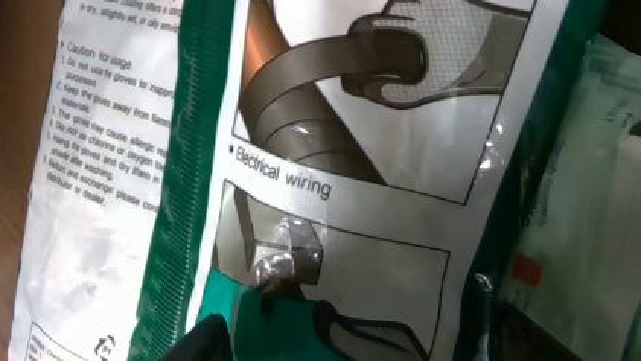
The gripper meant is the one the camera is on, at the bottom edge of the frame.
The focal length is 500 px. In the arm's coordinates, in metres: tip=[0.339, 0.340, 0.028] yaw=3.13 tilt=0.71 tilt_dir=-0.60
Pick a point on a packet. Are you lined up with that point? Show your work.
Packet: pixel (387, 14)
Where the gripper would land if lowered vertically: (346, 351)
Gap right in the image ≈ 0.014 m
Gap up in the image ≈ 0.059 m
Image right, in the arm's axes = (cos(yaw), sin(yaw)) = (cos(3.13), sin(3.13)) = (-1.000, 0.012)
Image up, in the arm's axes = (-sin(yaw), cos(yaw)) = (-0.012, -1.000)
Move = gap right × image right + gap up × image up = 0.014 × (-1.000, 0.012) + 0.059 × (-0.012, -1.000) = (-0.015, -0.059) m
Target = tip + move = (0.339, 0.340) + (-0.015, -0.059) = (0.324, 0.281) m
Distance to move = √((-0.015)² + (-0.059)²) = 0.061 m
Lined up (within 0.02 m)? 0.061 ≥ 0.02, so no
